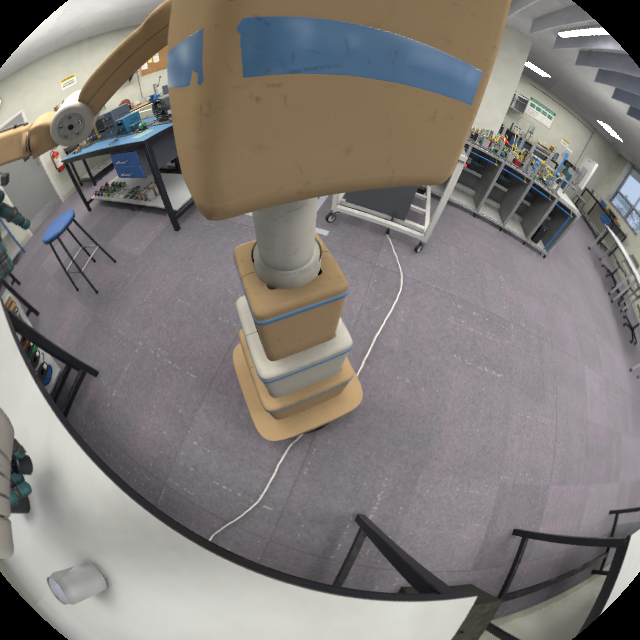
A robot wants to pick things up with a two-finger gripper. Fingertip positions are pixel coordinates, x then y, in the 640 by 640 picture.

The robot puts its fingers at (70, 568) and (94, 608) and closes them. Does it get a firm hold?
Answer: No

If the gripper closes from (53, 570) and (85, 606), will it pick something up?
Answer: Yes

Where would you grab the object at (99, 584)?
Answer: [[54, 565], [82, 607]]

